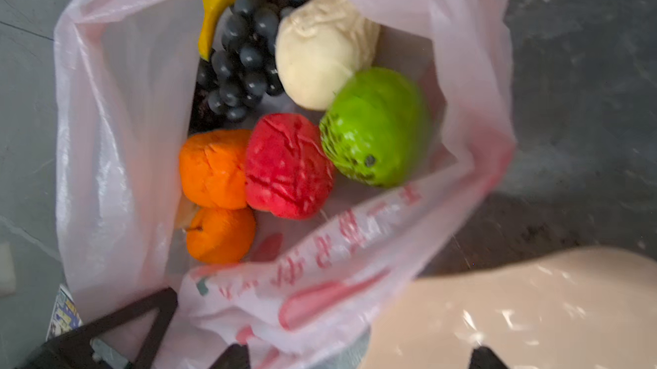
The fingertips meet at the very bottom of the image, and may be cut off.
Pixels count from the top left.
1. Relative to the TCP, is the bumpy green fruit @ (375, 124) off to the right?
Yes.
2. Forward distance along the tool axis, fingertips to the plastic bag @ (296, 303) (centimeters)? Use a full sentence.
Along the tool axis, the plastic bag @ (296, 303) sits beyond the tool tip by 6.8 cm.
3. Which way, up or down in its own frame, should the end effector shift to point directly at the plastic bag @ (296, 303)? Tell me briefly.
Go down.
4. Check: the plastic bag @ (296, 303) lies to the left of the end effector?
Yes.
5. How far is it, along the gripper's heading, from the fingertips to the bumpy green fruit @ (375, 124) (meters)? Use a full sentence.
Ignoring sideways offset, the bumpy green fruit @ (375, 124) is ahead of the fingertips along the approach axis by 0.113 m.
